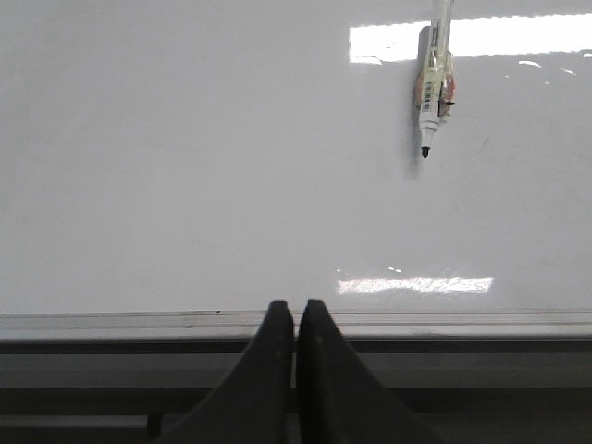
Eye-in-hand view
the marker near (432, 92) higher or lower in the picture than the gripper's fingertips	higher
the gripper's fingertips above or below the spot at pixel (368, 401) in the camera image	above
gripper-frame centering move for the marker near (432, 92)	4.1 inches to the right; 1.2 inches up
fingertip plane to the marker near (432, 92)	9.8 inches
